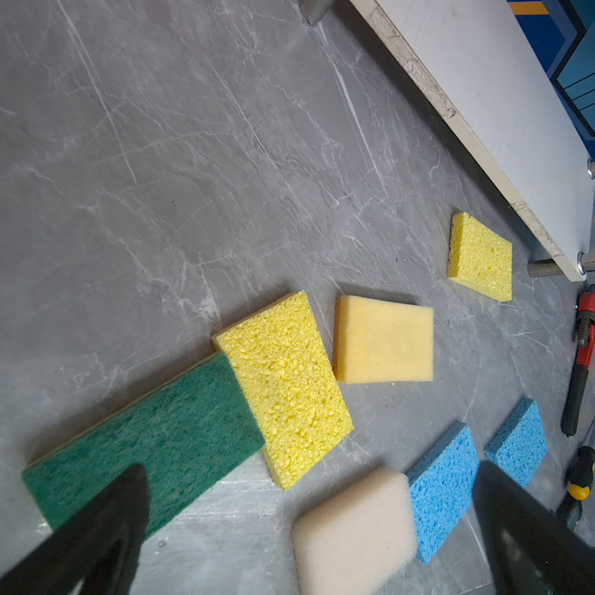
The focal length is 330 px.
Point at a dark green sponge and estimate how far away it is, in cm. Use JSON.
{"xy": [187, 430], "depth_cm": 20.4}
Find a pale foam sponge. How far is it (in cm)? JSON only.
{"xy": [355, 538], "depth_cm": 26.4}
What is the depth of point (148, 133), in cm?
22.2
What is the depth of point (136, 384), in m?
0.208
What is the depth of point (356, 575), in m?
0.260
